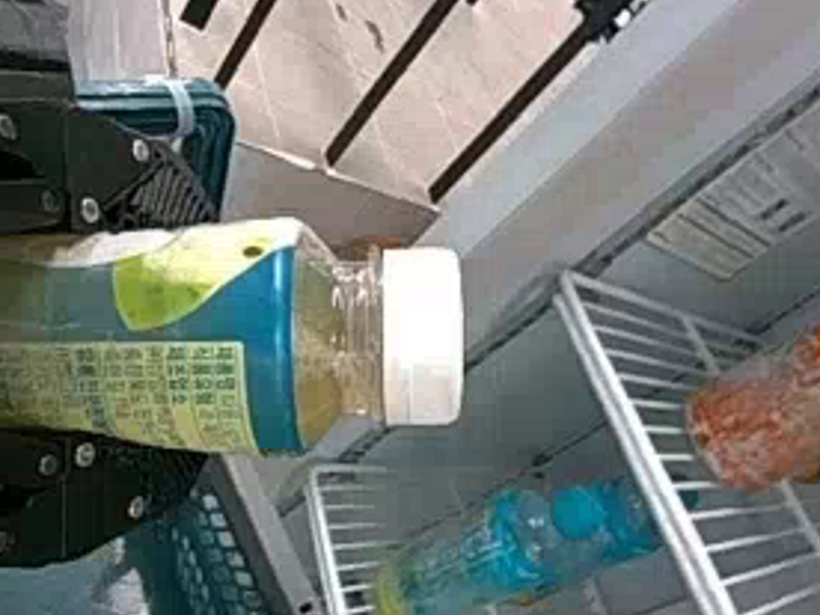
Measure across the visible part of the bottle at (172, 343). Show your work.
Physical size ≈ 4.5 cm
Opposite edges: (172, 233), (172, 447)
Size in the image = 447 - 233 = 214 px
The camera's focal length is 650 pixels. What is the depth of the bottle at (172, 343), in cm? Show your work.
Distance = focal length × physical size / size in the image = 650 × 4.5 / 214 = 13.7 cm
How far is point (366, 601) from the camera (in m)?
0.542
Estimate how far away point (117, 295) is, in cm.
12.9
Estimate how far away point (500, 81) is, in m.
2.292
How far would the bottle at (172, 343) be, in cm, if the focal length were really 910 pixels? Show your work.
Distance = focal length × physical size / size in the image = 910 × 4.5 / 214 = 19.1 cm
